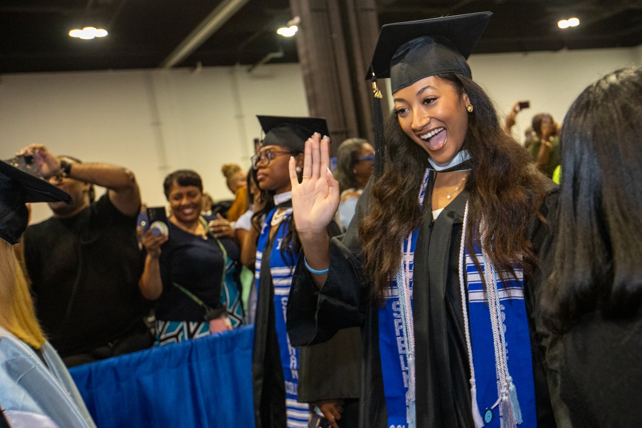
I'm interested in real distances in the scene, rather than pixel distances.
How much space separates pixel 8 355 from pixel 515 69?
5418mm

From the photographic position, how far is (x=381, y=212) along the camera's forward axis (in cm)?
199

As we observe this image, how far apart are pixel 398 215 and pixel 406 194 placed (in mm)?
91

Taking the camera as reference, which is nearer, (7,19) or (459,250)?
(459,250)

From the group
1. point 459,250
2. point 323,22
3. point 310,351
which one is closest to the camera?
point 459,250

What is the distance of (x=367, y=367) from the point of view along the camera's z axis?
197 cm

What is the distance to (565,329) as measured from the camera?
1.14 meters

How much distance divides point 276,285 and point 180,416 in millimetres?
920

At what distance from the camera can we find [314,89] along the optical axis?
13.9ft

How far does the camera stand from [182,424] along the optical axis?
3045mm

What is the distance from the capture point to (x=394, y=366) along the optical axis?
1905 mm

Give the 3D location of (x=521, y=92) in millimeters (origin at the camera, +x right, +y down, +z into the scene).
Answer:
(2234, -1352, 6242)

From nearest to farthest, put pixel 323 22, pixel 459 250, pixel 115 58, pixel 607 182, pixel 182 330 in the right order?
pixel 607 182
pixel 459 250
pixel 182 330
pixel 323 22
pixel 115 58

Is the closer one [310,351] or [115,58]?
[310,351]

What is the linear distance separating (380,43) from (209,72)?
8573 millimetres

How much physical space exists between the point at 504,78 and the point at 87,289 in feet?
16.2

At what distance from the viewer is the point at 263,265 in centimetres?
298

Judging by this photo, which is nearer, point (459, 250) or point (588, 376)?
point (588, 376)

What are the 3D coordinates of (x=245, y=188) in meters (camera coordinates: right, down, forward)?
(-0.73, -0.24, 5.37)

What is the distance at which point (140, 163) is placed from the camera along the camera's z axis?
9.65 meters

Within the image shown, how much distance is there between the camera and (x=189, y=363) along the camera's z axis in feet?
10.3

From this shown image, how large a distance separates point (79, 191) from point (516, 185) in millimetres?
2556

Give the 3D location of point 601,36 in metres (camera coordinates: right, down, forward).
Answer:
(1.75, -1.11, 3.51)
